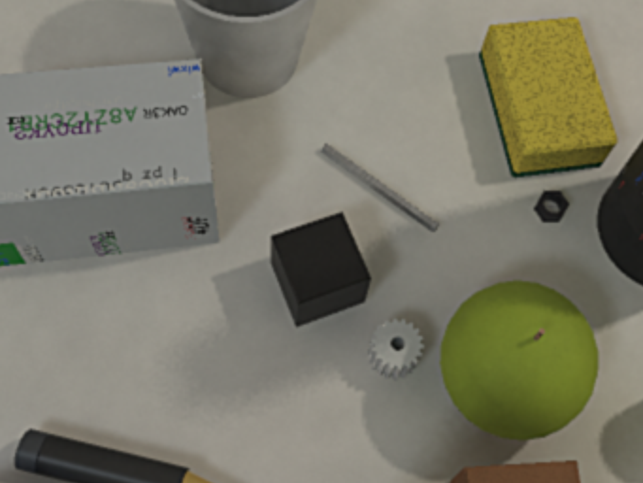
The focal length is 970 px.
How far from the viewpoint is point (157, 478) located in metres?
0.452

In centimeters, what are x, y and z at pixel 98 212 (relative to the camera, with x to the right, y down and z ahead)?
(-10.4, -1.4, 46.2)

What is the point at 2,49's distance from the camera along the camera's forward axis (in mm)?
556

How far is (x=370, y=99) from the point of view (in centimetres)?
55.6

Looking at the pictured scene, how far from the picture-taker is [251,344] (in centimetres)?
49.7

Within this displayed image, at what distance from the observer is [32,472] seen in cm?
45.8

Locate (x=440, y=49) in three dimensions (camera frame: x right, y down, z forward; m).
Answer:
(0.071, -0.115, 0.571)

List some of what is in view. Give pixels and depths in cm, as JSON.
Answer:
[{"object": "marker", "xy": [119, 472], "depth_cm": 45.2}, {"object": "box", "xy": [76, 163], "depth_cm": 44.9}]

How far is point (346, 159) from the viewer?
533 mm

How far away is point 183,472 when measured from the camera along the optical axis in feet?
1.493

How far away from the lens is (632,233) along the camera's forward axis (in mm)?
490
